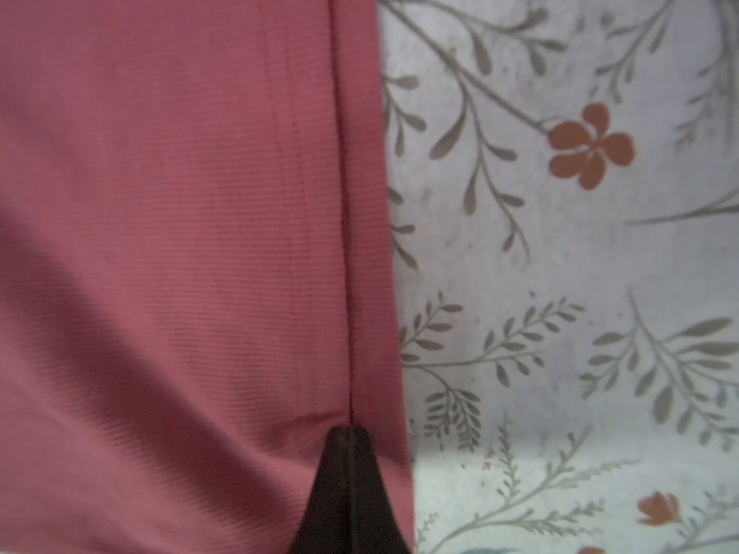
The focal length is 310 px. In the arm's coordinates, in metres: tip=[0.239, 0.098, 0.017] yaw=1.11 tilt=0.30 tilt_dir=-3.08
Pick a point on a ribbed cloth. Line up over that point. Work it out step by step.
Ribbed cloth: at (153, 328)
Where the gripper would land: (349, 428)
Offset right in the picture ≈ -0.057 m
Offset up in the picture ≈ 0.034 m
Picture right, in the arm's axes = (cos(yaw), sin(yaw)) = (cos(1.11), sin(1.11)) = (0.445, 0.896)
Picture up, in the arm's axes = (-sin(yaw), cos(yaw)) = (-0.896, 0.445)
Move = offset right · picture right + offset up · picture up = -0.057 · (0.445, 0.896) + 0.034 · (-0.896, 0.445) = (-0.056, -0.036) m
Target = tip + move = (0.239, 0.098) + (-0.056, -0.036) = (0.183, 0.062) m
Distance to move = √((-0.056)² + (-0.036)²) = 0.067 m
Already lined up (within 0.02 m)? 0.067 ≥ 0.02, so no
